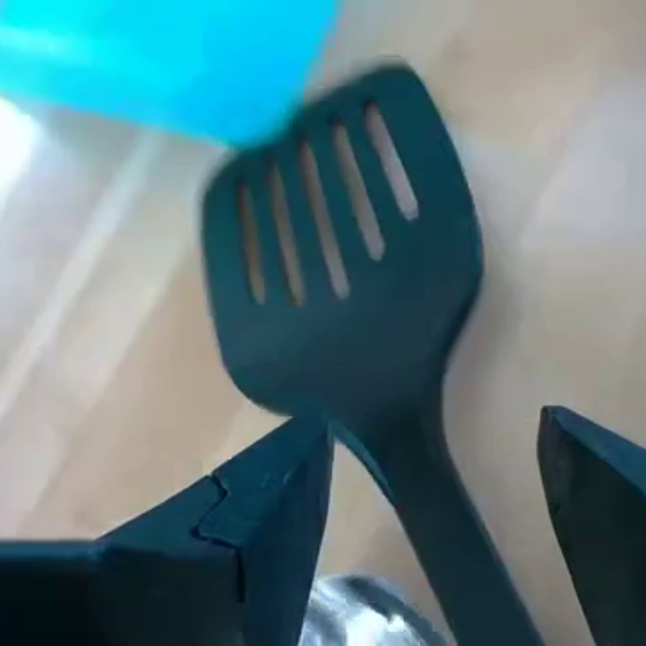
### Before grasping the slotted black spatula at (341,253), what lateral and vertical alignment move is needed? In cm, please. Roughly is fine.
Left 2 centimeters / up 2 centimeters.

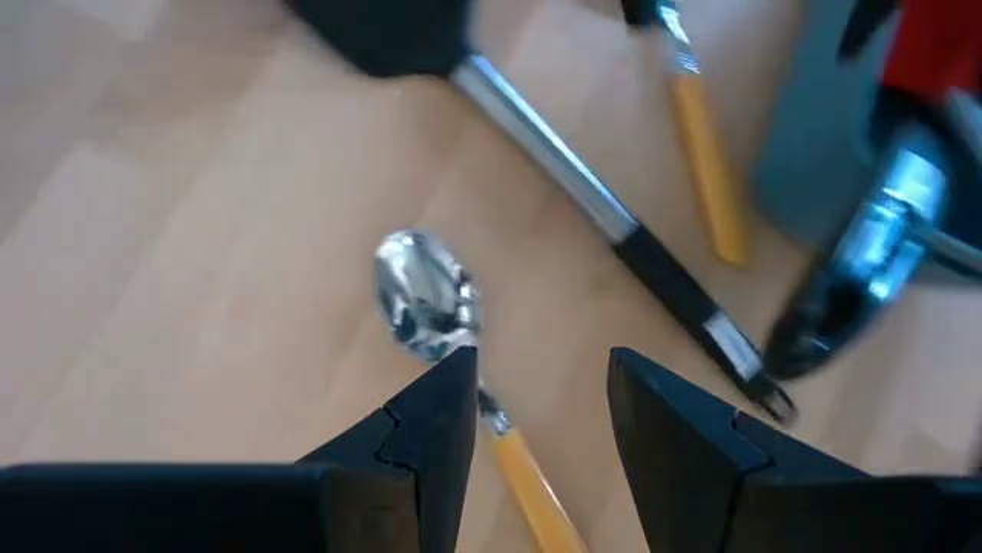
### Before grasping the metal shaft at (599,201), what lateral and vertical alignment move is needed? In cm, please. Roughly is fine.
Right 4 centimeters / up 1 centimeter.

